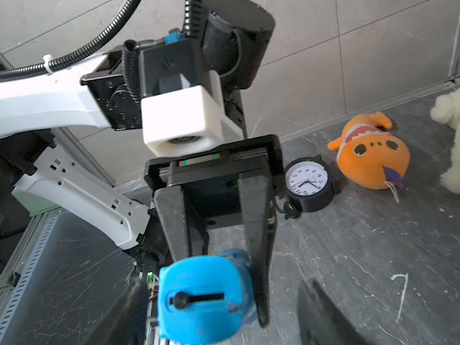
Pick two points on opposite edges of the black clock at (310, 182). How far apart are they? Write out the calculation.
Real size ≈ 10.8 cm
Opposite edges: (305, 157), (316, 210)
Apparent size = √((316 − 305)² + (210 − 157)²) = 54 px
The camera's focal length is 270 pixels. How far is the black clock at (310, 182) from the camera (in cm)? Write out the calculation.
Depth = focal length × real size ÷ apparent size = 270 × 10.8 ÷ 54 = 54.0 cm
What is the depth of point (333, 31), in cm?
61.8
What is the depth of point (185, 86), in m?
0.123
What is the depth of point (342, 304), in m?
0.410
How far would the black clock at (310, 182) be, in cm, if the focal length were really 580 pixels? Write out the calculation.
Depth = focal length × real size ÷ apparent size = 580 × 10.8 ÷ 54 = 116.0 cm
